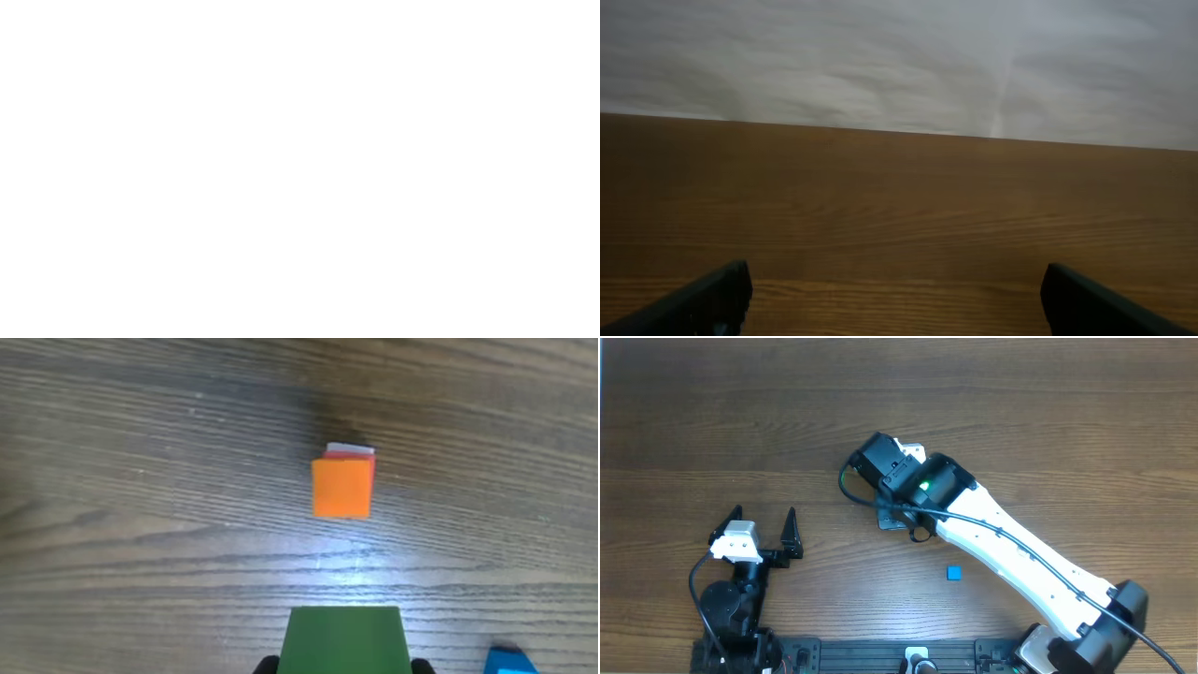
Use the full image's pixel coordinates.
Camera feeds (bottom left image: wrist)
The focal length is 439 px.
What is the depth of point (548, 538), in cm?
27.2
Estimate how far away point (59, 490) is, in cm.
28.6
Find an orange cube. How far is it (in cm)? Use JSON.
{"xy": [343, 489], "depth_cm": 22.2}
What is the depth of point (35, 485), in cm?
28.6
